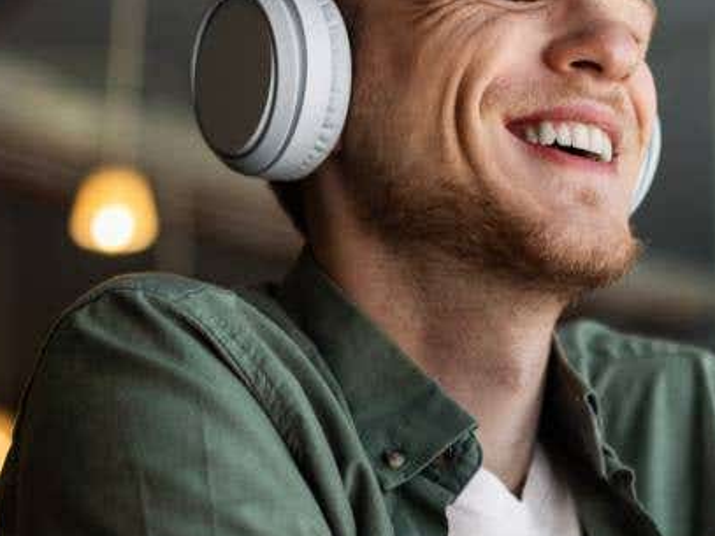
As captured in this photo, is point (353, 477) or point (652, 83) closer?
point (353, 477)

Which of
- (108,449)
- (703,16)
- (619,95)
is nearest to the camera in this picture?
(108,449)

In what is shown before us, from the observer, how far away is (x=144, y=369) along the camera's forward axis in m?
1.00

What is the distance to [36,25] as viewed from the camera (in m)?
6.90

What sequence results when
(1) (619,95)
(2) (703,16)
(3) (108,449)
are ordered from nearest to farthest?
1. (3) (108,449)
2. (1) (619,95)
3. (2) (703,16)

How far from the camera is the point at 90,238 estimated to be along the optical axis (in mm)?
5370

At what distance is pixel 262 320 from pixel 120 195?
169 inches

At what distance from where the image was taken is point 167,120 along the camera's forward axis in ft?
25.7

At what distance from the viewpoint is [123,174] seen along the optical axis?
547cm

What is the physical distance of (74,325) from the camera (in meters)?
1.05

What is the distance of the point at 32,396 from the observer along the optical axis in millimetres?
1043

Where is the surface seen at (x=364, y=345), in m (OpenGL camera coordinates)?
(0.00, -0.05, -1.23)

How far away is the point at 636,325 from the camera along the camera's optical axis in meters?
10.1

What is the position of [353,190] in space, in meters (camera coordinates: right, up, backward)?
(0.00, 0.05, -1.31)

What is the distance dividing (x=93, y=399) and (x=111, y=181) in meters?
4.46

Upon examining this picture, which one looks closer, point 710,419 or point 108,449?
point 108,449

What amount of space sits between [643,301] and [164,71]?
3615 millimetres

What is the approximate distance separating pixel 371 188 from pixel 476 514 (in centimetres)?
21

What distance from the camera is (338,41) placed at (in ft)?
4.25

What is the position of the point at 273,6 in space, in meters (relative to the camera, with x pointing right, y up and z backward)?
(-0.05, 0.16, -1.29)

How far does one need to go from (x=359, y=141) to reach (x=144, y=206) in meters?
4.14

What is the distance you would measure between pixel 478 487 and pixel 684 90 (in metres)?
6.17

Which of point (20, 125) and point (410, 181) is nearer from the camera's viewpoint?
point (410, 181)
